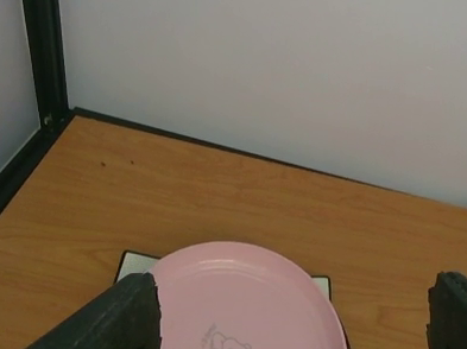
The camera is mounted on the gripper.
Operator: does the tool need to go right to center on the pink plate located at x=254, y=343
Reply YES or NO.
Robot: NO
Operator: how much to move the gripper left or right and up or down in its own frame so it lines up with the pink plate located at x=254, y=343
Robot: left 0.031 m, then down 0.268 m
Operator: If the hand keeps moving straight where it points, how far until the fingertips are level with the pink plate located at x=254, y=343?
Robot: 0.220 m
